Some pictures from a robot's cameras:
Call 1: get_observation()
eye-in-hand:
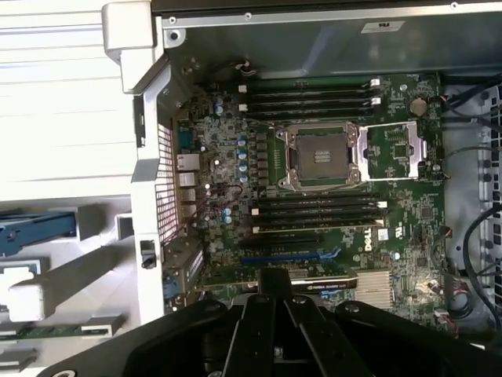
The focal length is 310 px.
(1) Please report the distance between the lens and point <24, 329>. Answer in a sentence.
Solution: The camera sees point <24, 329> at a depth of 366 millimetres.
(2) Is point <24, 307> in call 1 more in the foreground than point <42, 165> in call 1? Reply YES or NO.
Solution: YES.
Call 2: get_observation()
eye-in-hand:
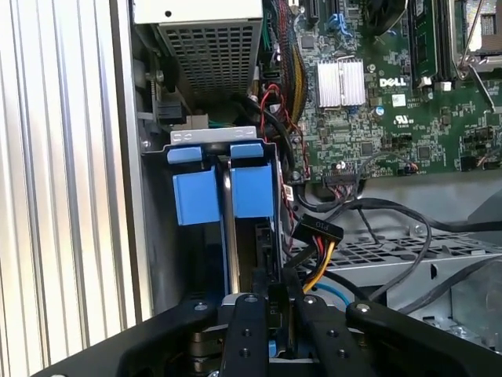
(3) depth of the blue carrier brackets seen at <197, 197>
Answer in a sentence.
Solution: The blue carrier brackets seen at <197, 197> lie at roughly 161 millimetres from the camera.
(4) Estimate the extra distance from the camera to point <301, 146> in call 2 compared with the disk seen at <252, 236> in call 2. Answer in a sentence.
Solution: The extra depth of point <301, 146> in call 2 over the disk seen at <252, 236> in call 2 is 130 millimetres.
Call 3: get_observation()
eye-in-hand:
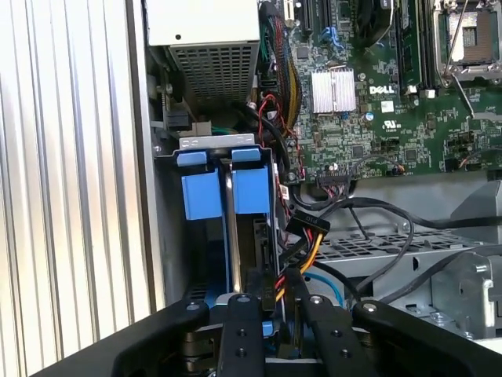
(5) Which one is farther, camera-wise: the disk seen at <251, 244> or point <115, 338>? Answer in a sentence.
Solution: Between the disk seen at <251, 244> and point <115, 338>, the more distant from the lens is the disk seen at <251, 244>.
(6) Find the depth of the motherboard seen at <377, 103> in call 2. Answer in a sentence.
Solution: The distance between the lens and the motherboard seen at <377, 103> in call 2 is 300 millimetres.
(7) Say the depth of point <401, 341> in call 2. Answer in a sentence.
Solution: Measured from the camera, point <401, 341> in call 2 is 93 millimetres away.
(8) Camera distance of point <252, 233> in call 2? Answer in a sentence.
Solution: The depth of point <252, 233> in call 2 is 170 millimetres.
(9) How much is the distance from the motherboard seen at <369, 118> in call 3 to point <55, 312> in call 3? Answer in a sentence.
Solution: Between the motherboard seen at <369, 118> in call 3 and point <55, 312> in call 3, the distance is 399 millimetres.
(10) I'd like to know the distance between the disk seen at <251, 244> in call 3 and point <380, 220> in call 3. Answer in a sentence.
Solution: distance from the disk seen at <251, 244> in call 3 to point <380, 220> in call 3 is roughly 206 millimetres
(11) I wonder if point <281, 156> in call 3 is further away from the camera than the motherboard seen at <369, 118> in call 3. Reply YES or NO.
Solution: NO.
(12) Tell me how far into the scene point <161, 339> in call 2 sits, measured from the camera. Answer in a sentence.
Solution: The camera depth at point <161, 339> in call 2 is 94 millimetres.
